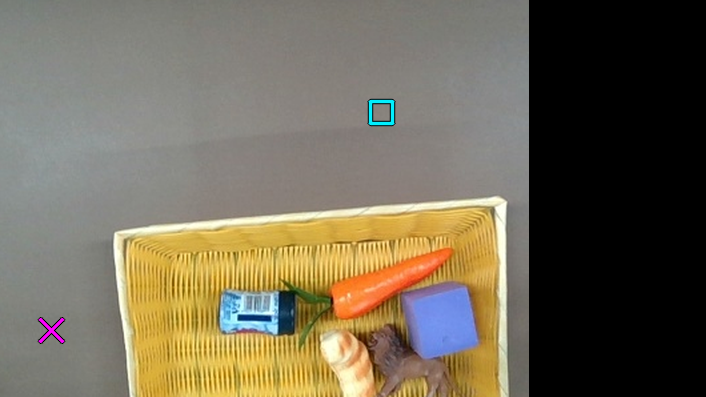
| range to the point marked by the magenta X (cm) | 59 |
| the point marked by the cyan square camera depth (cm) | 55 |
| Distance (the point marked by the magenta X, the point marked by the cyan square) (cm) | 44 |
